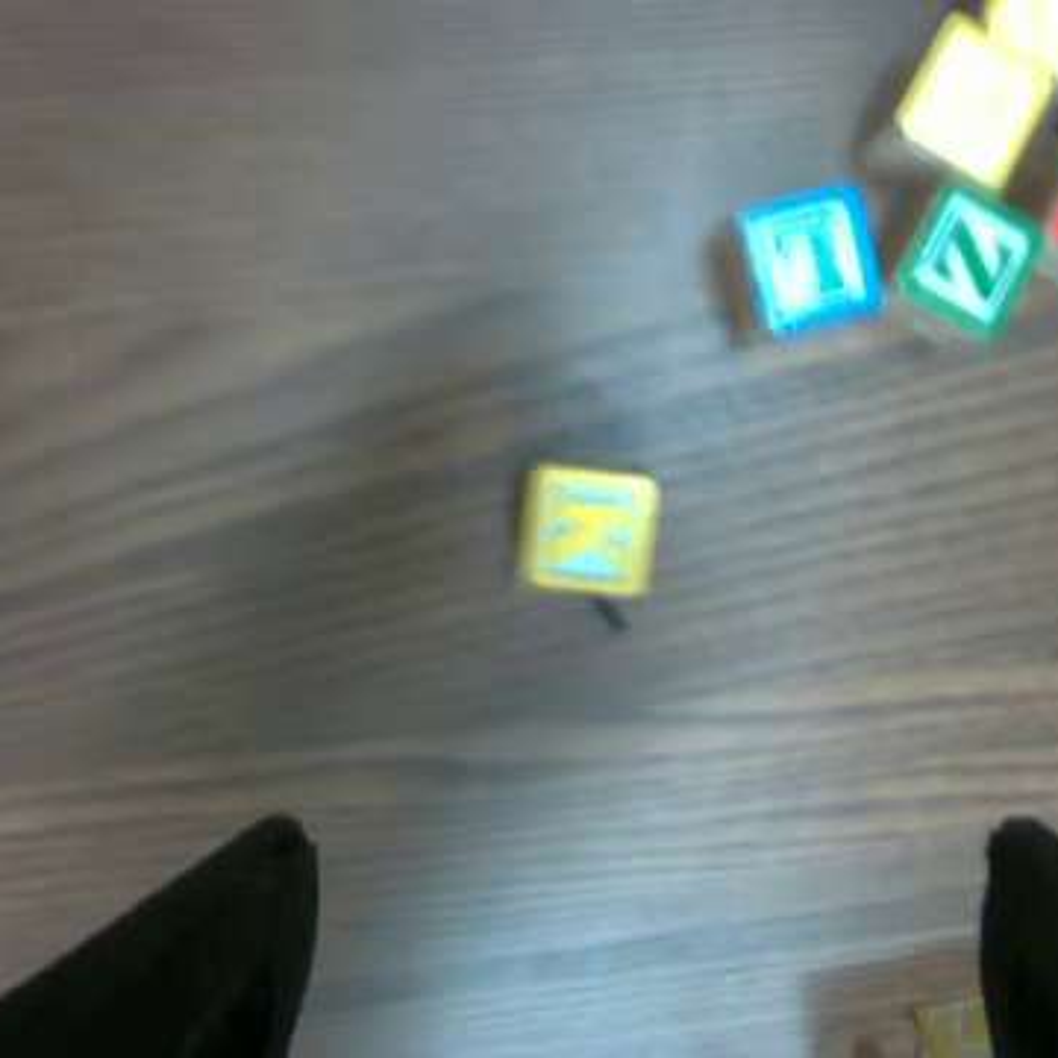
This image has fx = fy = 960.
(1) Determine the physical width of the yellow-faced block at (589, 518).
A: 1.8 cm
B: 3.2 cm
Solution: B
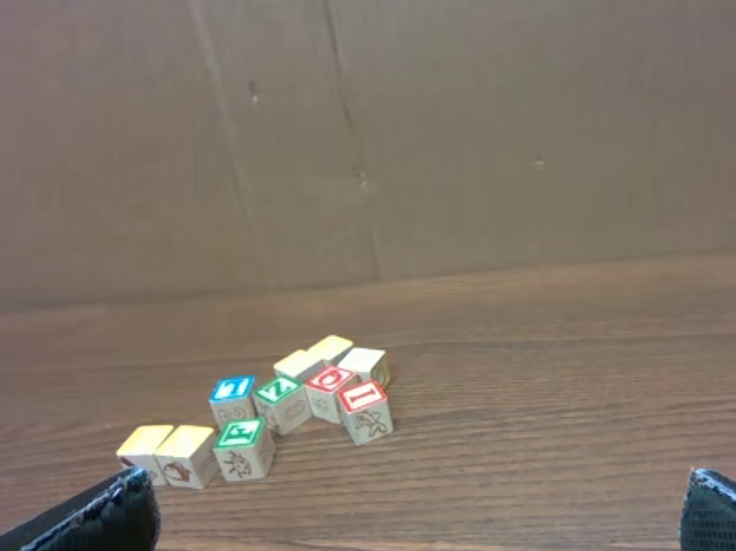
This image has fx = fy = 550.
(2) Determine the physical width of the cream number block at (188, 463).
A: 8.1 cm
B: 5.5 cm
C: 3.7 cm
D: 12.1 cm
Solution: C
